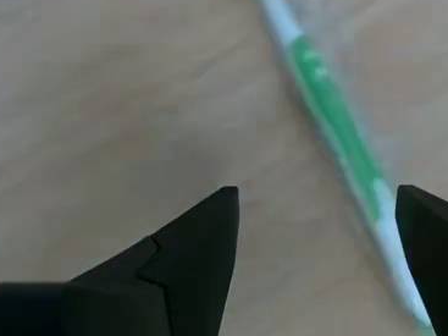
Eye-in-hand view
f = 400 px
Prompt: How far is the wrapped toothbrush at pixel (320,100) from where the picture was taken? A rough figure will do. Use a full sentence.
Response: The range from the camera to the wrapped toothbrush at pixel (320,100) is 12cm.

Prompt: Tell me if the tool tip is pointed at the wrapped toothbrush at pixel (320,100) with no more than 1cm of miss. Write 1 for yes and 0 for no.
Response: 0

